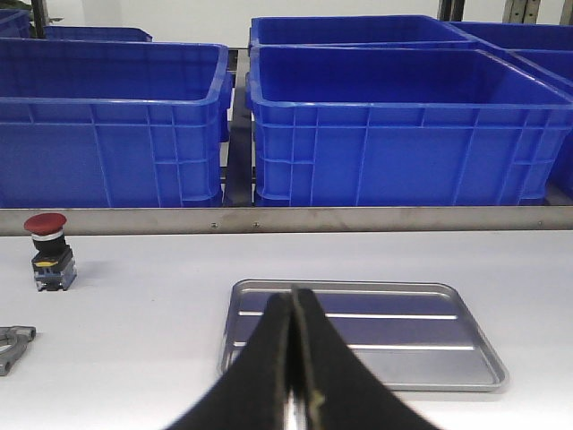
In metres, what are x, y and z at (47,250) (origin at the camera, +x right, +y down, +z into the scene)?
(-0.240, 0.046, 0.452)

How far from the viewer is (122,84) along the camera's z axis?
0.800 metres

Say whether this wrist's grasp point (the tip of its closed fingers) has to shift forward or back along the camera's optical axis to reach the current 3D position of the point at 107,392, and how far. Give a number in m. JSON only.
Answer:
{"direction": "forward", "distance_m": 0.231}

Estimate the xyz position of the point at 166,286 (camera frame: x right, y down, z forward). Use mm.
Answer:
(-127, 88, 481)

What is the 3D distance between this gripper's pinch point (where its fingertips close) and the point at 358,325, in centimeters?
32.6

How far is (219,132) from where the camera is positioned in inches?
23.35

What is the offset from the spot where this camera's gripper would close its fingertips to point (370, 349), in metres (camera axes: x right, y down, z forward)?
(0.074, 0.097, 0.278)

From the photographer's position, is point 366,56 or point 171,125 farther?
point 366,56

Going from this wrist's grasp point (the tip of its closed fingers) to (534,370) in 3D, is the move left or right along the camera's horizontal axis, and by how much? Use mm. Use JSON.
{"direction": "right", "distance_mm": 211}

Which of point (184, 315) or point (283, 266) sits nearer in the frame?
point (184, 315)

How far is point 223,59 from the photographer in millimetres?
700

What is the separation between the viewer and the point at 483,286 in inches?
19.52

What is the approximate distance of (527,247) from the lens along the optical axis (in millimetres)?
578

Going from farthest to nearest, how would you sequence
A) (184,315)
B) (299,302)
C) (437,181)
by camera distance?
(437,181)
(184,315)
(299,302)

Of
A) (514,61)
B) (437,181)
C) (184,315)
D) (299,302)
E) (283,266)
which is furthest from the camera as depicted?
(514,61)

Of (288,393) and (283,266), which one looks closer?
(288,393)

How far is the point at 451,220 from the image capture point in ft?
2.031

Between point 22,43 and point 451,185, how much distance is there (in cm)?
73.4

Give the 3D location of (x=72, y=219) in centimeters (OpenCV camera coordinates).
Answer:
(-27.7, 1.9, 58.4)

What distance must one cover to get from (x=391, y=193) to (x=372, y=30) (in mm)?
633

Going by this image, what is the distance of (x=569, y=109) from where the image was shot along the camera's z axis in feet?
1.794

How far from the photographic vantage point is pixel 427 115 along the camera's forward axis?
1.786 feet

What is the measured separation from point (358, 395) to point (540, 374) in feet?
1.264

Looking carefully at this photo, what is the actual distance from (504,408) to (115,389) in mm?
302

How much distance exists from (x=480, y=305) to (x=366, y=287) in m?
0.117

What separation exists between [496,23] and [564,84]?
51.4cm

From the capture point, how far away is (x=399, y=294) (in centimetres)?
47.2
